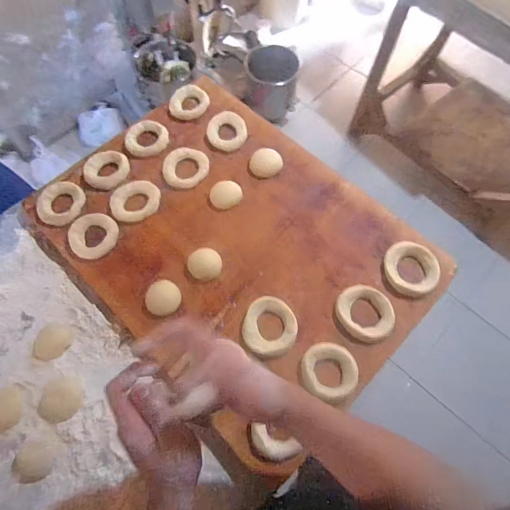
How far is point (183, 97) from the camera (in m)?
0.69
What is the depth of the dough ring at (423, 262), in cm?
54.5
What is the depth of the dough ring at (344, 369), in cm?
49.2
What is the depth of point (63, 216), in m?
0.61
